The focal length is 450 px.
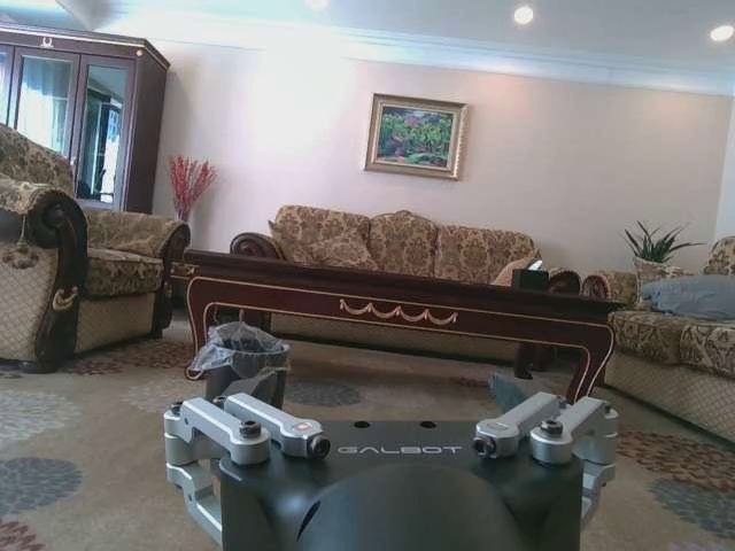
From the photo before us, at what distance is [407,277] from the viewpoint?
1687 millimetres

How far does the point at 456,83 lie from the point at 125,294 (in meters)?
3.097

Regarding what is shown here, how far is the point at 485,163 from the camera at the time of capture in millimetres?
3813

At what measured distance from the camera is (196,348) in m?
1.776

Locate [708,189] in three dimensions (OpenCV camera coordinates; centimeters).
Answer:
(291.0, -74.3, 374.9)

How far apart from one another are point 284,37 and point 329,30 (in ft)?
1.275

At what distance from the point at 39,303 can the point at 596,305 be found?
6.706 feet

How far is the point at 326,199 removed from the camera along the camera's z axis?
12.686 ft

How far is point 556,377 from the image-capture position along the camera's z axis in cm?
271.8

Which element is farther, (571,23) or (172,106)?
(172,106)

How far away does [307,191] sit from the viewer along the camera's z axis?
152.35 inches

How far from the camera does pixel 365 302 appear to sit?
1757 mm

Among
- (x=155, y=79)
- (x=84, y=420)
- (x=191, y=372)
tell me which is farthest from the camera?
(x=155, y=79)

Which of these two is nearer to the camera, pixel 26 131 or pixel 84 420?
pixel 84 420

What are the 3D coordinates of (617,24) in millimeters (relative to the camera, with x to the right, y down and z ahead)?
(1902, -1893, 3322)

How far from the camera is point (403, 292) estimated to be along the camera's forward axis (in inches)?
68.83

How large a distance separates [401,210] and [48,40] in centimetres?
306.8

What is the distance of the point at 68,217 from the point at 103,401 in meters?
0.687

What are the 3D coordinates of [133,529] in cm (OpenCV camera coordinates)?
(-40.9, 45.2, 80.0)

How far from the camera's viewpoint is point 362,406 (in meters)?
1.698

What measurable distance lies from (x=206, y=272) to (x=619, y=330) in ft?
6.628

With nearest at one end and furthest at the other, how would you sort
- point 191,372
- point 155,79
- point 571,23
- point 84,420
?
point 84,420 → point 191,372 → point 571,23 → point 155,79
